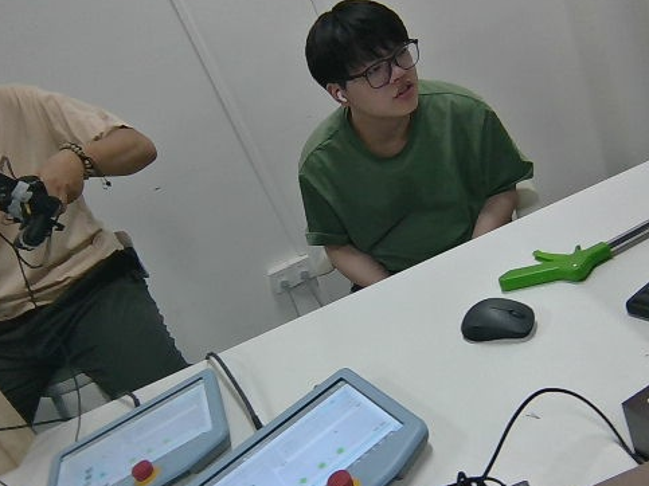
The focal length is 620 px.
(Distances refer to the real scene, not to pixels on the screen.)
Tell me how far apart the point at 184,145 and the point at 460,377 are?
1655mm

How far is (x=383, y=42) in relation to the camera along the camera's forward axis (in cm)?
118.3

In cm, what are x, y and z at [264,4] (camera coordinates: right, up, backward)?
(-20.0, 79.3, -211.2)

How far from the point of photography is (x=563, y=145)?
2.377 metres

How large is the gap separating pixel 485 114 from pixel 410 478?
897mm

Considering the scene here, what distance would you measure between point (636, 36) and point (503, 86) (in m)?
0.463

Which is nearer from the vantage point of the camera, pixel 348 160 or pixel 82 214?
pixel 348 160

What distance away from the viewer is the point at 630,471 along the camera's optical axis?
1.529 feet

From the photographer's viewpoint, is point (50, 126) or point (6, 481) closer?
point (6, 481)

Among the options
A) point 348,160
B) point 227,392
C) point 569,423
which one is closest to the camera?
point 569,423

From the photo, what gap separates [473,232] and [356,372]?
0.662 metres

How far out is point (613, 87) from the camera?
2.152m

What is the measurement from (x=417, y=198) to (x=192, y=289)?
125.3 cm

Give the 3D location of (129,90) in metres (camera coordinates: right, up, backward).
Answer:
(-0.659, 0.516, -2.159)

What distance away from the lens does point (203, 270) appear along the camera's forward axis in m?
2.389

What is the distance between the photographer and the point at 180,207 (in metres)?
2.302

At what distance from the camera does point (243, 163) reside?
2.274 m

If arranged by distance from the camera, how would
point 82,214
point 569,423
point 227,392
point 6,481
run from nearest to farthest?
point 569,423
point 227,392
point 6,481
point 82,214

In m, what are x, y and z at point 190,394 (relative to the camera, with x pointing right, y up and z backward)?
(-0.222, -0.250, -1.028)

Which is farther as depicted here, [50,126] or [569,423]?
[50,126]

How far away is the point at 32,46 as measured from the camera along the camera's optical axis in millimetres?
2089

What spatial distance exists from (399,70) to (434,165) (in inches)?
9.99

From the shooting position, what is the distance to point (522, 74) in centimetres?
227.3
